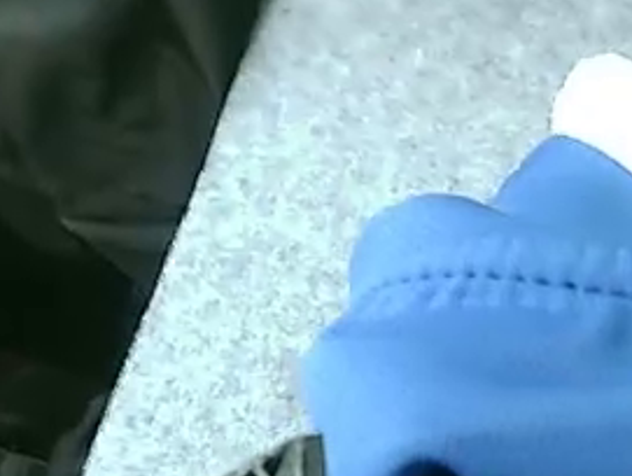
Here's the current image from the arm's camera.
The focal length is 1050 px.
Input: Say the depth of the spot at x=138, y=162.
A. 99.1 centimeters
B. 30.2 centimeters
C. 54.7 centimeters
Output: C
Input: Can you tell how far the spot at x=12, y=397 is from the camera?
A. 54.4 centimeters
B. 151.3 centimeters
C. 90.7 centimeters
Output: B
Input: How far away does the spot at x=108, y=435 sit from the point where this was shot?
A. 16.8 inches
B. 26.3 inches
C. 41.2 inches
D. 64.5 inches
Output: A
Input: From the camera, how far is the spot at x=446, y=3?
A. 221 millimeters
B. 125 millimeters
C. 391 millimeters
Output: C
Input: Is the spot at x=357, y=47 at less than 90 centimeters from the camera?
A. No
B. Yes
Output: B
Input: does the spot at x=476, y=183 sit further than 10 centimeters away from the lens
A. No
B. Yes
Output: B
